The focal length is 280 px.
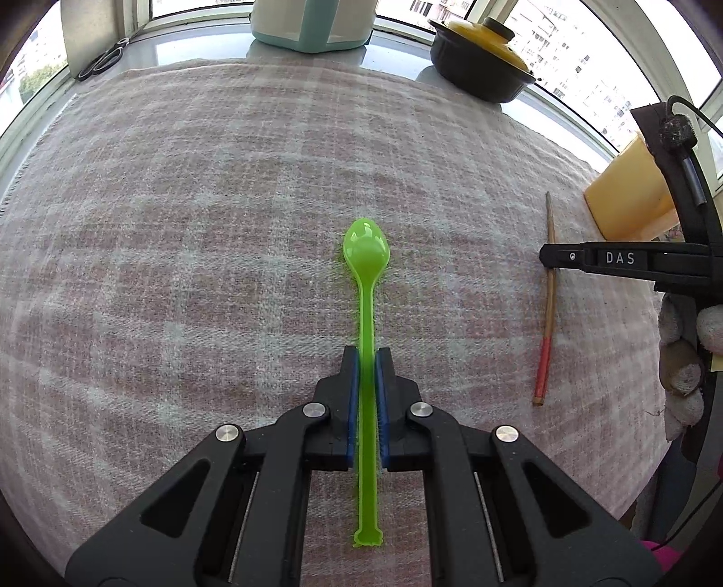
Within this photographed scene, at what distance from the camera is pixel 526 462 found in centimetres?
5.2

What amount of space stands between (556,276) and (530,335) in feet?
0.234

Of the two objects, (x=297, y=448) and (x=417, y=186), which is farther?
(x=417, y=186)

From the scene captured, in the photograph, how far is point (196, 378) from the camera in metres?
0.103

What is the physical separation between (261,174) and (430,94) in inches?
8.97

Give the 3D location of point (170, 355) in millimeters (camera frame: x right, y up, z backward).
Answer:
(-89, -32, -103)

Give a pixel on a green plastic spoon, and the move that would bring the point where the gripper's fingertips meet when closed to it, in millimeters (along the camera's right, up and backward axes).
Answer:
(366, 252), offset (2, 51, -9)

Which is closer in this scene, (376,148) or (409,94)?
(376,148)

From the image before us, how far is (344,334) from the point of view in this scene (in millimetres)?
130

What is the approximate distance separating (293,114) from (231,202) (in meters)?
0.097

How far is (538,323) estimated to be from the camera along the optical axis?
6.51 inches

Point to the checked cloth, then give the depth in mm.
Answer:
(203, 235), 129 mm

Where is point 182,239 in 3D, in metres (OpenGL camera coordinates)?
(-0.097, 0.025, -0.125)

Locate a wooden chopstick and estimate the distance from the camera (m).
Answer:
[550,299], 0.176 m

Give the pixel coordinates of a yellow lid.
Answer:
(482, 34)

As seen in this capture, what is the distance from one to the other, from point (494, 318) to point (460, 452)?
114 mm

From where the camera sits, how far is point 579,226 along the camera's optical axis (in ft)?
0.783

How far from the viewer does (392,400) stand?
8.2cm

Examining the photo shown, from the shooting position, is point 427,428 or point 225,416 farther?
point 225,416

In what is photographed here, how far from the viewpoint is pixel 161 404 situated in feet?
0.304

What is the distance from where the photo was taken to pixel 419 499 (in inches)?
4.12
